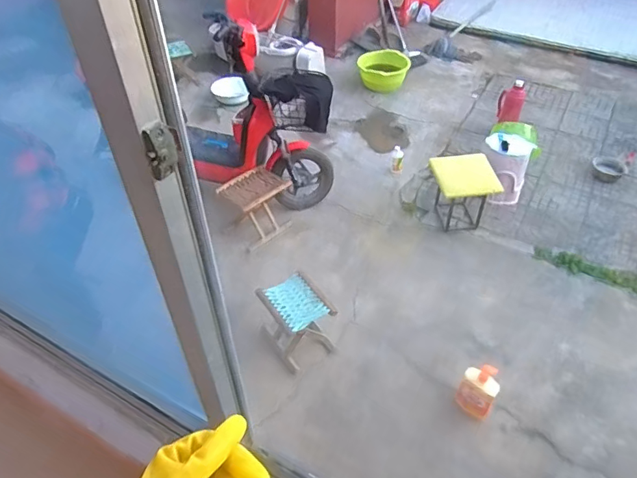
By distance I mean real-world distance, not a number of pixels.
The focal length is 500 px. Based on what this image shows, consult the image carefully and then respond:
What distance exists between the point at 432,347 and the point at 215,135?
4.789 ft

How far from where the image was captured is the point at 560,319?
2.098m

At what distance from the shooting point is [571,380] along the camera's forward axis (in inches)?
75.11

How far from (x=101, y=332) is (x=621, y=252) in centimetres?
242.5

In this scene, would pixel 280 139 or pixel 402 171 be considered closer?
pixel 280 139

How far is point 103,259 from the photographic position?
82.02 inches

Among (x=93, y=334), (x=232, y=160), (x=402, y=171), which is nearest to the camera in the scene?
(x=93, y=334)

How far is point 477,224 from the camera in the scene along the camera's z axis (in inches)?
98.76

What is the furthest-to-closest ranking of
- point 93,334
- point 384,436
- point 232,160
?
point 232,160 → point 93,334 → point 384,436

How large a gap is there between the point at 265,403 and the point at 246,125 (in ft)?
3.860

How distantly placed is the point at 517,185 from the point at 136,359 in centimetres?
206.9

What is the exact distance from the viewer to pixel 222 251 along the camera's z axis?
90.43 inches

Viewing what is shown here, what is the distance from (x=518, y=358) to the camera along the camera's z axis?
2008mm

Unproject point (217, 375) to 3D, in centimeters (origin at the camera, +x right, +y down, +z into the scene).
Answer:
(-12.9, 17.4, 63.6)

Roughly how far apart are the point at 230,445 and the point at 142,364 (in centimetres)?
212.2

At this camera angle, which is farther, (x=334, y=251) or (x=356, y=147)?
(x=356, y=147)

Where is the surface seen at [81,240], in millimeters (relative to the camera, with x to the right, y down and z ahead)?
(-931, 6, 1962)

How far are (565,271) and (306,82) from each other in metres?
1.457

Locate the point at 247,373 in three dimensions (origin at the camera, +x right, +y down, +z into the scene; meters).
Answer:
(-0.264, 0.500, 1.853)

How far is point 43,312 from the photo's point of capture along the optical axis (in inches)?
79.52

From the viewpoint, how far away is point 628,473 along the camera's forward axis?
1.628 m

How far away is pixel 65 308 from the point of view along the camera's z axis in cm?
207.6
